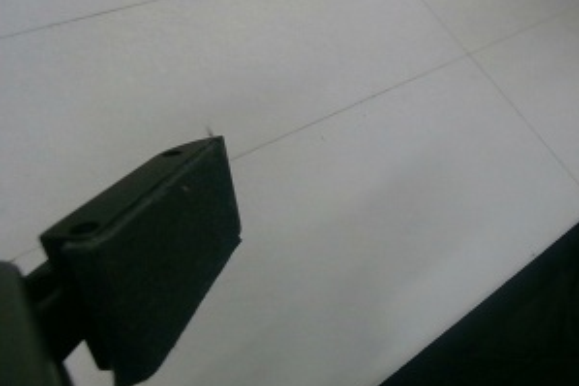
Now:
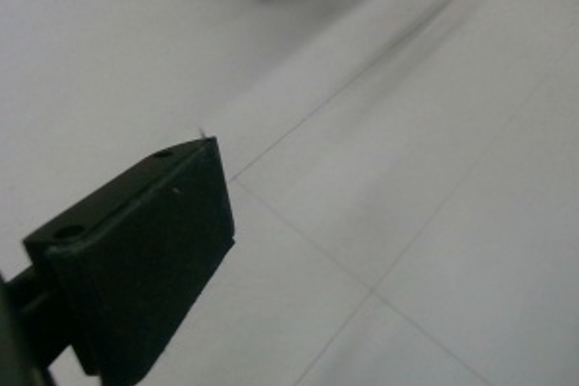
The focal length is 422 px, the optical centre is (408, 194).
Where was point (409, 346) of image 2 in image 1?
[489, 99]
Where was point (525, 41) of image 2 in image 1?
out of view
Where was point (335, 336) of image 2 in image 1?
[434, 71]
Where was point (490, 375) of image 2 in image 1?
[548, 141]
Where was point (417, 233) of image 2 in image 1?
[512, 35]
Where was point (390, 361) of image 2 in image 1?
[472, 102]
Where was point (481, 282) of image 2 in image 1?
[554, 84]
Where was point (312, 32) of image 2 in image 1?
out of view
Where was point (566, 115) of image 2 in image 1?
out of view
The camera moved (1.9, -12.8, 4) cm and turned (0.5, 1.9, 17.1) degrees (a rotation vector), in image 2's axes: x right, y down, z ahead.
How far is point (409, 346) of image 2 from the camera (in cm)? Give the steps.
Same point in image 1: (489, 99)
Lens distortion: small
Corrected for the turn = (489, 99) rotated by (-0.5, -1.9, -17.1) degrees = (444, 86)
Parallax in y = 86 - 346 = -260 px
Pixels from centre = 86 - 194 = -108 px
Depth = (focal length * move down - pixels from centre * move ahead) / parallax = (422 * (-12.8) - (-108) * 4) / (-260) = (-5401.6 - (-432)) / (-260) = -4969.6 / (-260) = 19.1 cm
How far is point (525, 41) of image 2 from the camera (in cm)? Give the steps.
Same point in image 1: out of view, so can't triangulate
Depth: about 30.4 cm
